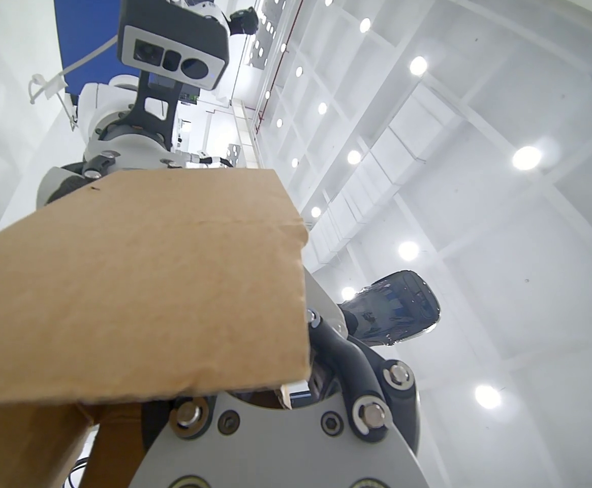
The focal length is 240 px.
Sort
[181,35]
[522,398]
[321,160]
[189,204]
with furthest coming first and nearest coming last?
1. [321,160]
2. [522,398]
3. [181,35]
4. [189,204]

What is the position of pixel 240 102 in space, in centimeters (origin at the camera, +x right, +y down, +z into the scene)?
(-189.2, -483.8, 825.8)

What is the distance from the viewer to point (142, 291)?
59mm

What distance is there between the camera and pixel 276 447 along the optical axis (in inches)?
2.08

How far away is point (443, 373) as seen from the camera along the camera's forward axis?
4.085 meters

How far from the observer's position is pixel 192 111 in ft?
23.610

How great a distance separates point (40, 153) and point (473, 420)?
5.571 metres

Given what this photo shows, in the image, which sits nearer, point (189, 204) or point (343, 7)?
point (189, 204)

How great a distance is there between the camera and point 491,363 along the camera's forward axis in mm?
3645

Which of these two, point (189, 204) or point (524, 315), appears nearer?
point (189, 204)

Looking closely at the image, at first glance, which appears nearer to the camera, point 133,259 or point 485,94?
point 133,259

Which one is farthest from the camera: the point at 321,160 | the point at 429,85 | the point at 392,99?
the point at 321,160

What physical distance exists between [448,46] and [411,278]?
18.398ft

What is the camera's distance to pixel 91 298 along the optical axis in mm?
56

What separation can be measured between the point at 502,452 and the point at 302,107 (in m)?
8.526

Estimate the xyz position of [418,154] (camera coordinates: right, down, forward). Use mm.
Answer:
(2263, -1647, 4620)

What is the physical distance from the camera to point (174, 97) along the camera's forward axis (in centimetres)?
20.2

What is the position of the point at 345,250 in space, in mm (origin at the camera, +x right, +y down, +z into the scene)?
(1156, 159, 5823)

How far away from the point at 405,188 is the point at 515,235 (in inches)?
77.42

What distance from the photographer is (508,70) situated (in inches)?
141.85

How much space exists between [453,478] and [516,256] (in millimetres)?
3842

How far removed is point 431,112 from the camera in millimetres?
4502

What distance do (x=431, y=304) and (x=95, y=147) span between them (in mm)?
637
